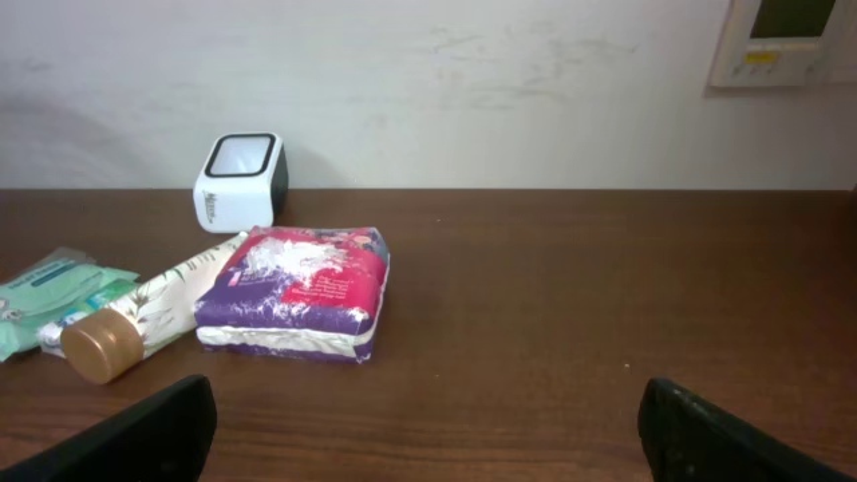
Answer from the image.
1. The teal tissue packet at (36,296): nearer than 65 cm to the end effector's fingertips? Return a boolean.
True
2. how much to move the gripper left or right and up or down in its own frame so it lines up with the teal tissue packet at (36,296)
30.7 cm to the left / 11.1 cm down
